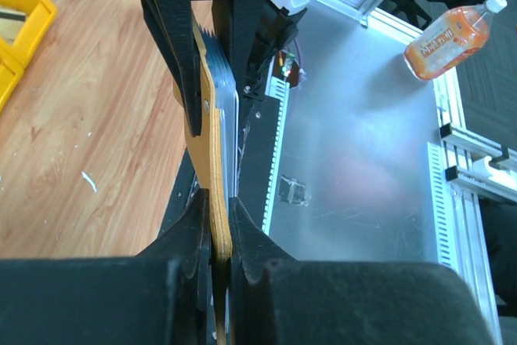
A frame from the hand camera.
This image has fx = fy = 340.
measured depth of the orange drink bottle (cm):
69.9
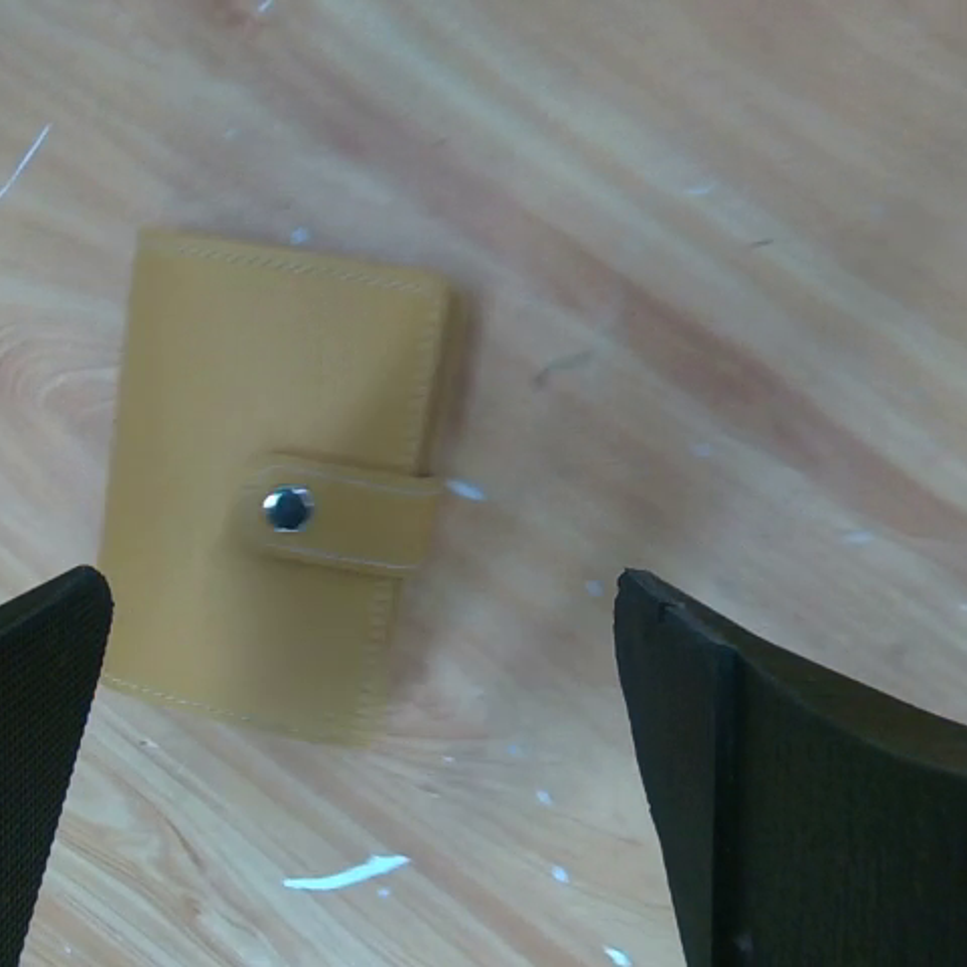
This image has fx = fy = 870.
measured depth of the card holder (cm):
18.0
